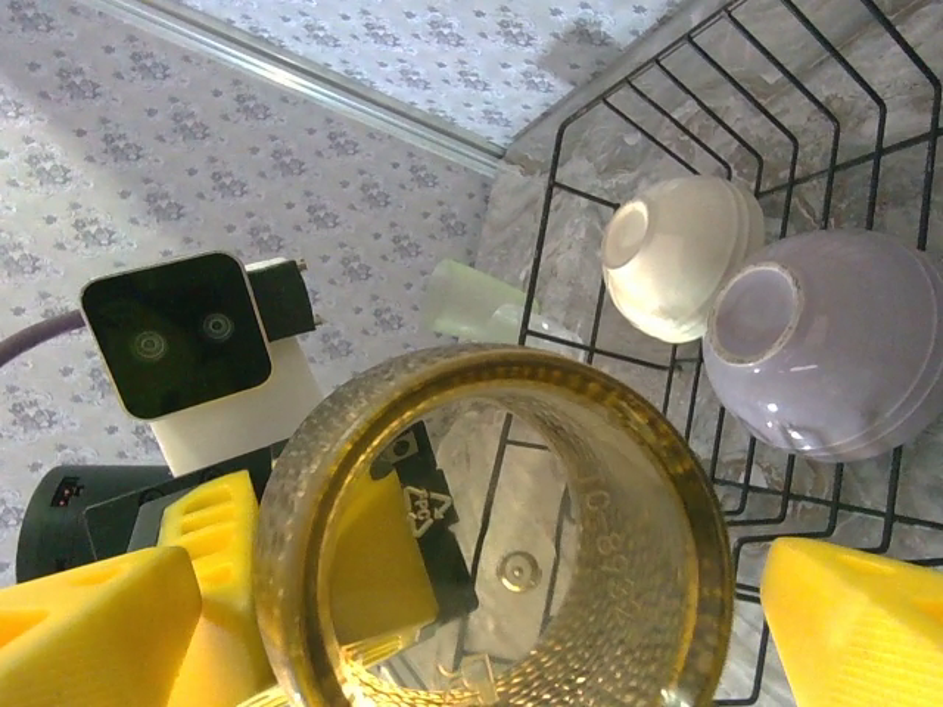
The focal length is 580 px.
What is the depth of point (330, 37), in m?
0.735
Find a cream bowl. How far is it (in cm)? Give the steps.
Location: (681, 254)
Endpoints: (628, 320), (722, 178)
Span in the image = sqrt((722 - 628)**2 + (320 - 178)**2) = 170 px
Real span ~ 10.6 cm
Distance from the camera = focal length * real span / span in the image = 580 * 10.6 / 170 = 36.2 cm
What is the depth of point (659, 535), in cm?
7.2
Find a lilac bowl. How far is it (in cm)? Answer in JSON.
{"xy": [833, 346], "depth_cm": 23.7}
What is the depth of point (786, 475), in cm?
32.2
